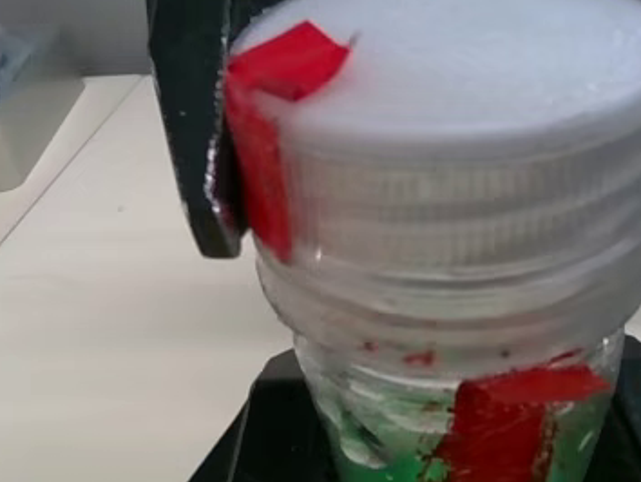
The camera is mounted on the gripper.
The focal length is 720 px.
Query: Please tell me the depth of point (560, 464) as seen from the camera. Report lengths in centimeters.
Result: approx. 6.1 centimeters
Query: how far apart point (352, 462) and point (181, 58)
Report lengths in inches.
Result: approx. 1.6 inches
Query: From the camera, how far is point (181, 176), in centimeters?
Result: approx. 6.4 centimeters
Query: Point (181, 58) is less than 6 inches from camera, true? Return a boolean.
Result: true
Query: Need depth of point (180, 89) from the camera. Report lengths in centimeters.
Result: approx. 6.8 centimeters
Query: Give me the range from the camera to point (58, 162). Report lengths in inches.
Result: approx. 20.3 inches
